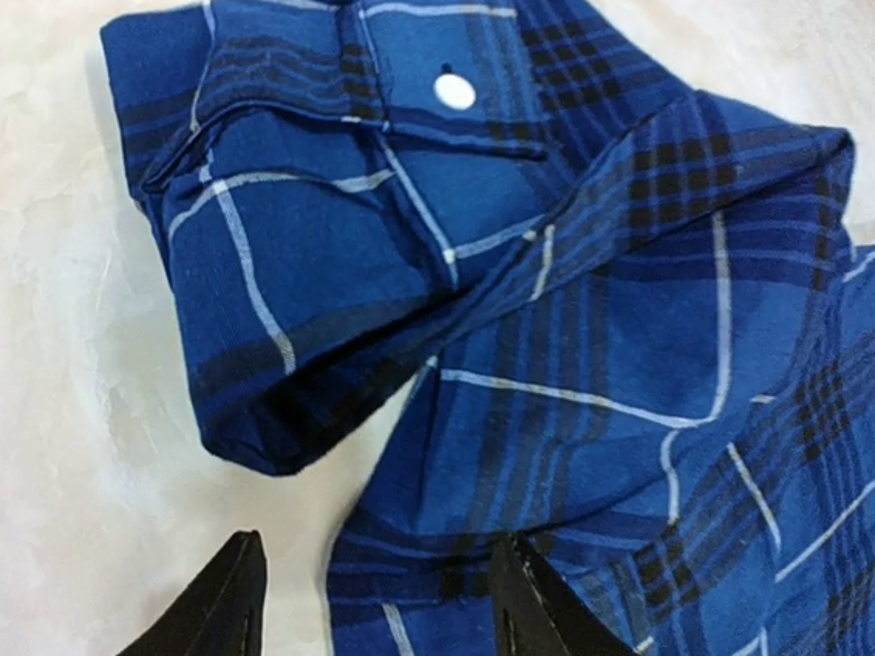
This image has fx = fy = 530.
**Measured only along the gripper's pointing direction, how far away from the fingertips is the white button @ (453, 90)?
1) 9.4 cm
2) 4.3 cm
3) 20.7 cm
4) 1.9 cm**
1

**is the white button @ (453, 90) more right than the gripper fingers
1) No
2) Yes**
2

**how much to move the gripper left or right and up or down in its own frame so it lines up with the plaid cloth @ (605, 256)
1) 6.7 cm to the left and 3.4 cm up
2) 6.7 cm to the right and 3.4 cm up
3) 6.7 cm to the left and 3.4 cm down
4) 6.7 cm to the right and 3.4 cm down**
2

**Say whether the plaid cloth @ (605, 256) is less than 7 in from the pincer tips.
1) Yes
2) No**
1

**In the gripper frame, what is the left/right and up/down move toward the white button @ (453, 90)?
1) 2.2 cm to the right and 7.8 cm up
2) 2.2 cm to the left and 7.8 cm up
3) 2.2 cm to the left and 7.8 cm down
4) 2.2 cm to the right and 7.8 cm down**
1

